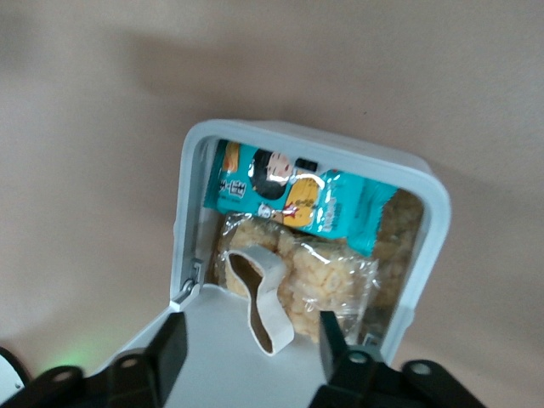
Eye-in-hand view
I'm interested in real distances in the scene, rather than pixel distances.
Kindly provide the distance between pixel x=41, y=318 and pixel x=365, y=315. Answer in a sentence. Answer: A straight line from pixel x=41, y=318 to pixel x=365, y=315 would be 0.561 m long.
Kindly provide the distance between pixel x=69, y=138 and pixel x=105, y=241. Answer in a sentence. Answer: A straight line from pixel x=69, y=138 to pixel x=105, y=241 would be 0.136 m long.
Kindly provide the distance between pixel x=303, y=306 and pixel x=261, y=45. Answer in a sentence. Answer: A straight line from pixel x=303, y=306 to pixel x=261, y=45 would be 0.218 m long.
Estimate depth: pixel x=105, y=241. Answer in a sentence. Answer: Relative to the camera, pixel x=105, y=241 sits at a depth of 0.425 m.
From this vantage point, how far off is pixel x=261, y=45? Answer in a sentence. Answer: The depth of pixel x=261, y=45 is 0.284 m.
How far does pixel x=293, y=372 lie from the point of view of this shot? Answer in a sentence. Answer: In this image, the depth of pixel x=293, y=372 is roughly 0.207 m.
